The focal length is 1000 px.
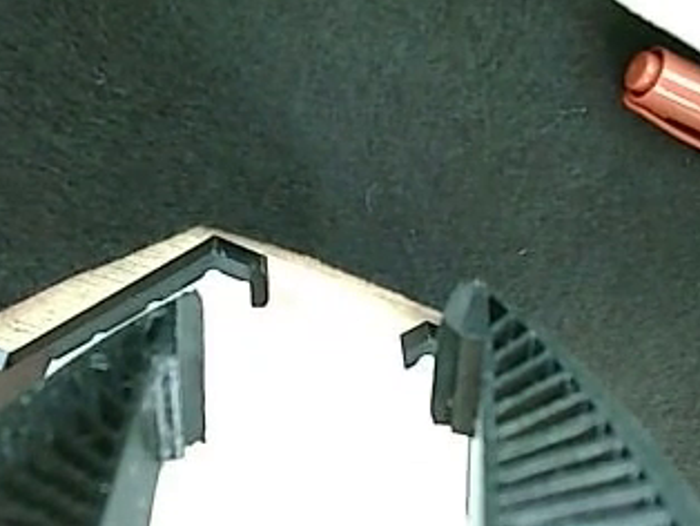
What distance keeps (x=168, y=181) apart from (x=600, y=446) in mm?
126

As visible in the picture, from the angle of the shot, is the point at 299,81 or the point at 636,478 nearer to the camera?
the point at 636,478

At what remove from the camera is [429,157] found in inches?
8.15

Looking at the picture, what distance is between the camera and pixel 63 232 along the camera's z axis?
0.702 ft

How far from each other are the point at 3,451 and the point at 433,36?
0.414ft

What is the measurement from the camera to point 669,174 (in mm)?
208

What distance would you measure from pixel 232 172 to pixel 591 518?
128mm

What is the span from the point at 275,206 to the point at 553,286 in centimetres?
6.2

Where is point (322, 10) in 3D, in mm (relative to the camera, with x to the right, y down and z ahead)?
(-6, -50, 197)

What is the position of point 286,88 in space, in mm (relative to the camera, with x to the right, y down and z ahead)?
(-13, -36, 202)

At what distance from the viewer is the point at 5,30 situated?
199 millimetres

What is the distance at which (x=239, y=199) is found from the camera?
211mm

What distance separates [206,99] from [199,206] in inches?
0.91

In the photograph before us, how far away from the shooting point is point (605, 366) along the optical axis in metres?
0.222

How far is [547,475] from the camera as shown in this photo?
0.340ft

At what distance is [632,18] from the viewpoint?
19.8cm

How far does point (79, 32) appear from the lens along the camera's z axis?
0.652ft

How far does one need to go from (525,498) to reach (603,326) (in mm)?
125

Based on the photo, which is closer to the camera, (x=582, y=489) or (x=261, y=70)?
(x=582, y=489)

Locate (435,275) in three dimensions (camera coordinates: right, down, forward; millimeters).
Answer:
(18, 3, 216)

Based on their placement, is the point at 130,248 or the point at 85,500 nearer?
the point at 85,500
